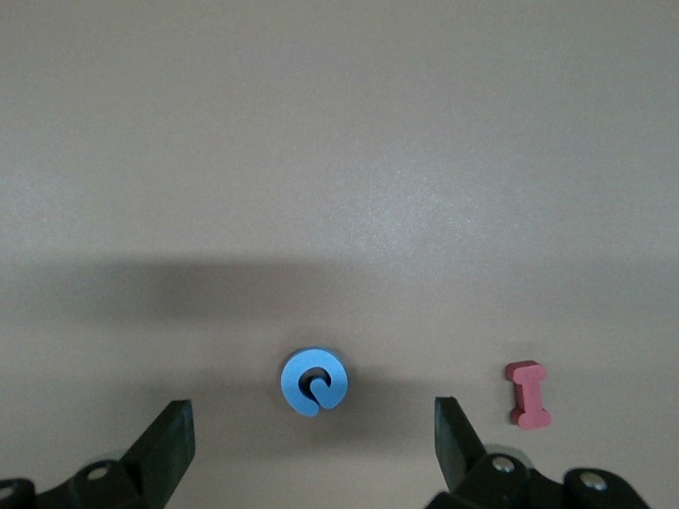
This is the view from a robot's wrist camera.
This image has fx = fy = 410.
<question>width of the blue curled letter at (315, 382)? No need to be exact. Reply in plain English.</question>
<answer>About 32 mm, judging by the image.</answer>
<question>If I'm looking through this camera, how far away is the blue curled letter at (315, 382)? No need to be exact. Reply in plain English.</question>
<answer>About 197 mm from the camera.</answer>
